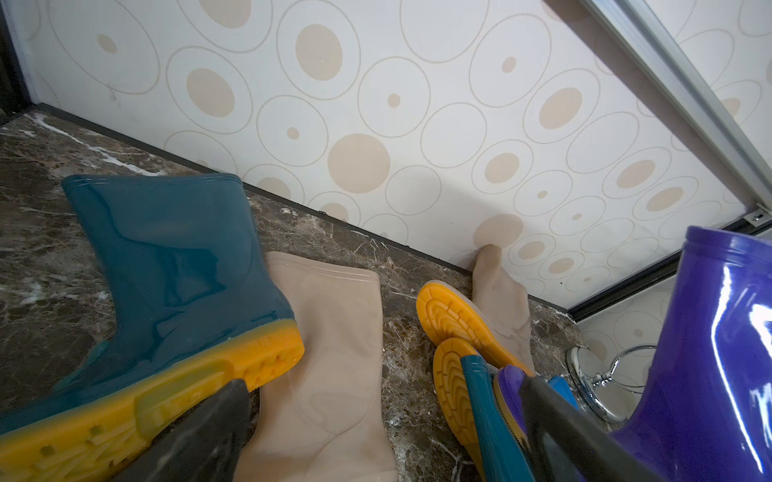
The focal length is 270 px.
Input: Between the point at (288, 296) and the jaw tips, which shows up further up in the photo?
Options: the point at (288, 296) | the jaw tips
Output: the point at (288, 296)
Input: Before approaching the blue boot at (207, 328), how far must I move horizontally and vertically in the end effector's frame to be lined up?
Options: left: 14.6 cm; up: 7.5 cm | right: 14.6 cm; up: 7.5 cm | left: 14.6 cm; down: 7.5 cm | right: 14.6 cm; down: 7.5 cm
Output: left: 14.6 cm; down: 7.5 cm
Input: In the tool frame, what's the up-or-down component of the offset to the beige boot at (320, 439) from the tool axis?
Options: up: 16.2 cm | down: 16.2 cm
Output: down: 16.2 cm
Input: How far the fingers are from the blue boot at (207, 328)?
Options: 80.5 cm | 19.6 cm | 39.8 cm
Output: 19.6 cm
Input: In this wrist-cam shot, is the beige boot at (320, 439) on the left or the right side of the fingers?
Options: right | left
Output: left
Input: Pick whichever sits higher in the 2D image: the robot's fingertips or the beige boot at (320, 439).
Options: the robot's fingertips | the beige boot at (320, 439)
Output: the robot's fingertips
